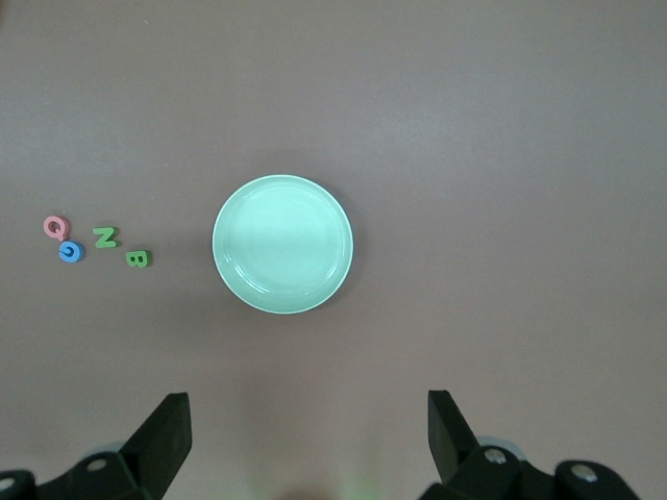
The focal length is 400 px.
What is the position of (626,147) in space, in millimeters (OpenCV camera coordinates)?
(402, -144, 551)

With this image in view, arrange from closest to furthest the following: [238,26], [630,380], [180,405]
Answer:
1. [180,405]
2. [238,26]
3. [630,380]

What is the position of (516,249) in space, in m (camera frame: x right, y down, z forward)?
(0.261, -0.003, 0.581)

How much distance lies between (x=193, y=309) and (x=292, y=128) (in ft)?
1.01

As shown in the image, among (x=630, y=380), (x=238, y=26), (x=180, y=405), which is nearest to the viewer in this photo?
(x=180, y=405)

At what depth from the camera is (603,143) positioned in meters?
0.55

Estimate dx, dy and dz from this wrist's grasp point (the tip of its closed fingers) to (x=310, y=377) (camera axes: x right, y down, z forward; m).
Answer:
(-0.029, 0.136, 0.462)

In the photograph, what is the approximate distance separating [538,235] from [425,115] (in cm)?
23.6

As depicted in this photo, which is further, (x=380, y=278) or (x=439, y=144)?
(x=380, y=278)

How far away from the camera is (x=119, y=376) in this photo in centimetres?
63.7

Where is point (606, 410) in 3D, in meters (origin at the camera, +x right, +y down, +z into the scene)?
(0.419, 0.247, 0.620)

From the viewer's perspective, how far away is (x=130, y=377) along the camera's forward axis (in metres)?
0.64

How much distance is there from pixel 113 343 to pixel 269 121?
0.42m

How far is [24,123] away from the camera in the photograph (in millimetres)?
572

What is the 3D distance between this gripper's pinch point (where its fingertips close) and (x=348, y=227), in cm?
40.3

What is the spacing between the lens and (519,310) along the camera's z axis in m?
0.60

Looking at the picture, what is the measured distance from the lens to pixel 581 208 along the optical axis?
56.8 centimetres

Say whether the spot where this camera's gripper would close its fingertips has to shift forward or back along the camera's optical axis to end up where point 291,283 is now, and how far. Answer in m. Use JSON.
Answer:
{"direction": "forward", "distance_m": 0.433}

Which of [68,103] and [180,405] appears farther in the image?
[68,103]

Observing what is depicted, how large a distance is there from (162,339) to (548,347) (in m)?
0.59

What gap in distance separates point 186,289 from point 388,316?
30.7 centimetres

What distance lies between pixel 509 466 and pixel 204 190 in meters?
0.55

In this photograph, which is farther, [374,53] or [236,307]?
[236,307]

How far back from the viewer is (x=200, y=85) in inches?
21.88

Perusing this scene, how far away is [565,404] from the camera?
2.034ft

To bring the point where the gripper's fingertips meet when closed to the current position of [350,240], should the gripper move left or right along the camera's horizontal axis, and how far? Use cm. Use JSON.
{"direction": "right", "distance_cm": 3.1}

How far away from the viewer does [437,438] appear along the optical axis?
0.14 meters
